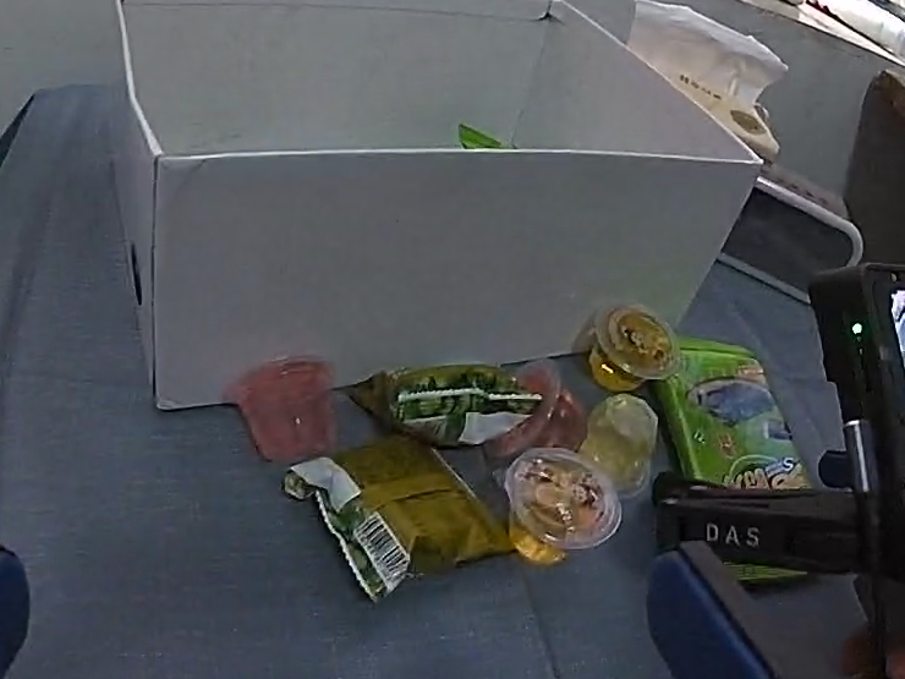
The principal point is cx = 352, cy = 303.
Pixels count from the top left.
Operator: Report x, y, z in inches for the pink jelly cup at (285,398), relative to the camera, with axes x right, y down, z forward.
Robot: (-0.9, 1.1, 11.4)
